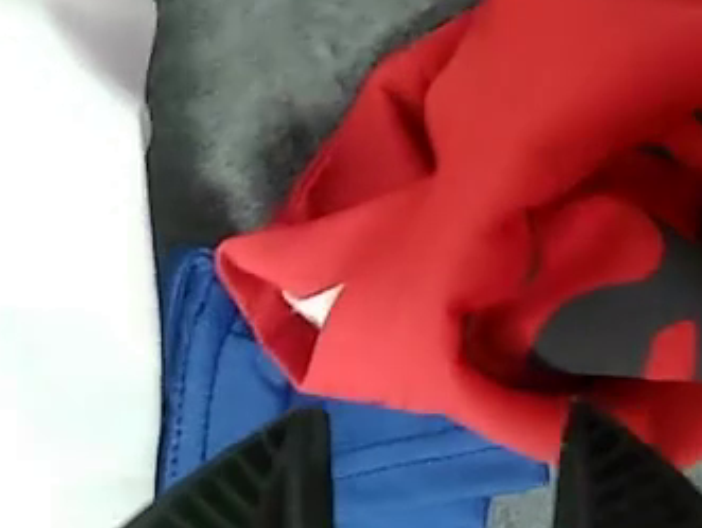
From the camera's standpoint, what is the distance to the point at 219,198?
235 millimetres

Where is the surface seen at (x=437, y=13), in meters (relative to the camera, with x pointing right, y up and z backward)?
(0.020, 0.057, -0.219)

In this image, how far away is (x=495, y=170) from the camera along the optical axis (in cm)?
19.1

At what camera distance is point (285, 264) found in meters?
0.203

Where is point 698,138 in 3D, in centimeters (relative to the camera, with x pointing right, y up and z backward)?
(7.6, 2.7, -20.7)

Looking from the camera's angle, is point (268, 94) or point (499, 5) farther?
point (268, 94)

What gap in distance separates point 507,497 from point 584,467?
0.443ft

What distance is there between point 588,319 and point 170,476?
99 mm

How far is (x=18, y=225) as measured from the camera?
19.1cm

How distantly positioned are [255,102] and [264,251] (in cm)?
4.3

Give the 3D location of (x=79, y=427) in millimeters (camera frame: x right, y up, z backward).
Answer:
(-56, -34, -200)

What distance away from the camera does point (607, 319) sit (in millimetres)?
190

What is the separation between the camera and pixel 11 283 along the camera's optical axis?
0.193 meters

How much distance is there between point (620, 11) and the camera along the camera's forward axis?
187 millimetres

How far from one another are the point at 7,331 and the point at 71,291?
1.5 centimetres

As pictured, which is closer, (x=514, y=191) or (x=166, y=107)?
(x=514, y=191)

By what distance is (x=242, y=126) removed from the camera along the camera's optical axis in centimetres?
23.0

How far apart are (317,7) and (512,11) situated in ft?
0.159

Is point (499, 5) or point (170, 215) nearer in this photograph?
point (499, 5)

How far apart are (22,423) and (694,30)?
0.155 metres

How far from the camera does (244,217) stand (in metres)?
0.235
